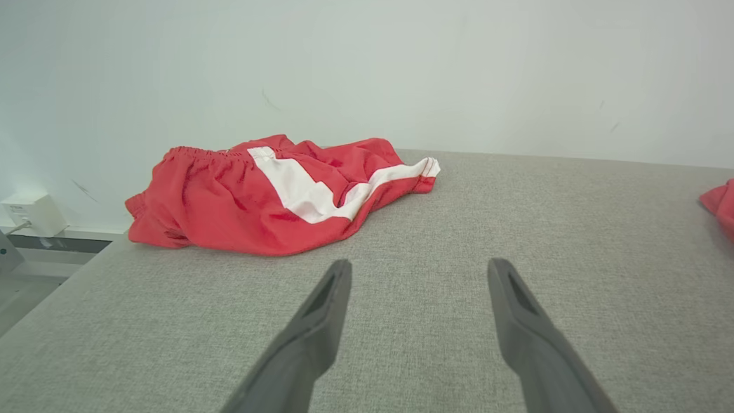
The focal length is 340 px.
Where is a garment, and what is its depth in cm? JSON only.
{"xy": [267, 197], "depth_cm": 27.5}
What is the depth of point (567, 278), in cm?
22.2
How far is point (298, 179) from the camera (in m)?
0.291
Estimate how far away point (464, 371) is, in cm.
17.5
